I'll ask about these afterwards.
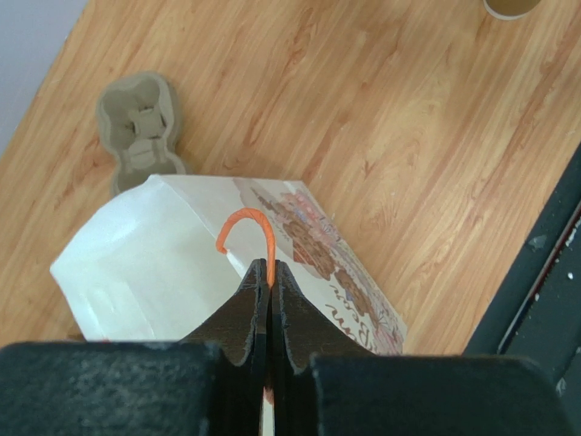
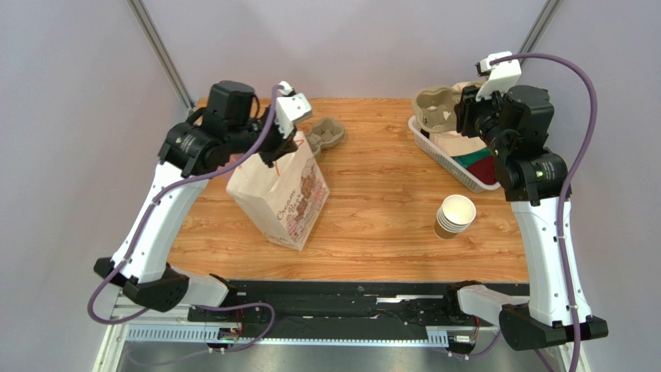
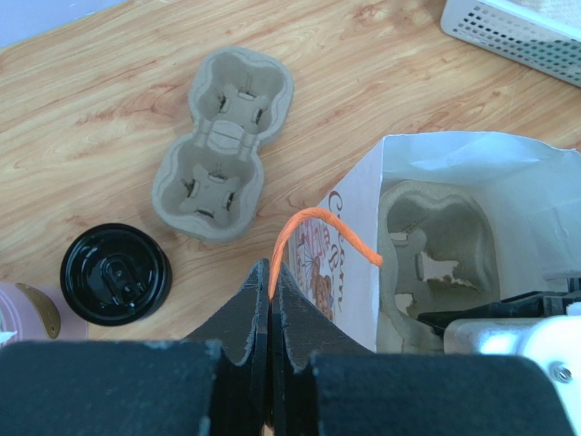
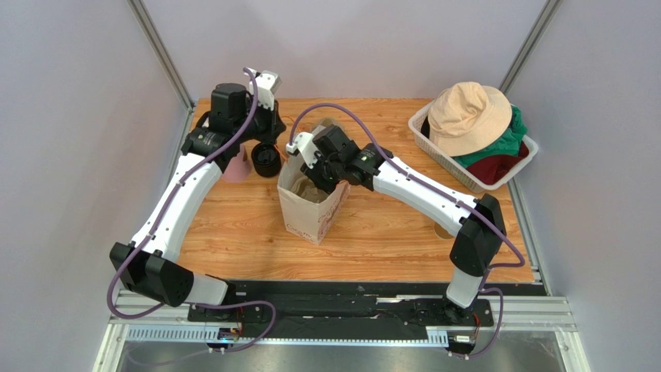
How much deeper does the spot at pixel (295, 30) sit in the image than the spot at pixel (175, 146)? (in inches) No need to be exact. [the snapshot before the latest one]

5 in

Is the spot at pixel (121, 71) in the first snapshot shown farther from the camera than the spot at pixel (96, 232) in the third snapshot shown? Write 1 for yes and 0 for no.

1

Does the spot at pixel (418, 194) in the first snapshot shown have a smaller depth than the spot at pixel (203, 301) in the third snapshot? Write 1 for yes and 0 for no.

0

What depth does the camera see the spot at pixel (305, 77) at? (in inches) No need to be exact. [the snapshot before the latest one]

20 in

